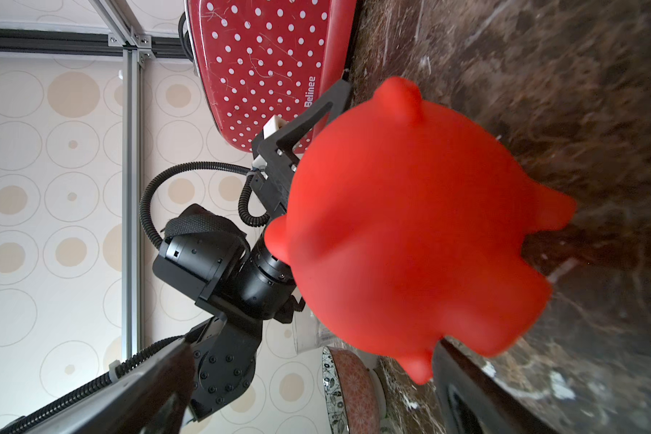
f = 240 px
Operator: The red plastic piggy bank sideways from the fingers: how far? Use cm. Round it.
Robot: right: 3
Operator: What's the remaining forward stroke to the red plastic piggy bank? Use cm. Round it. Just the number.
Robot: 1
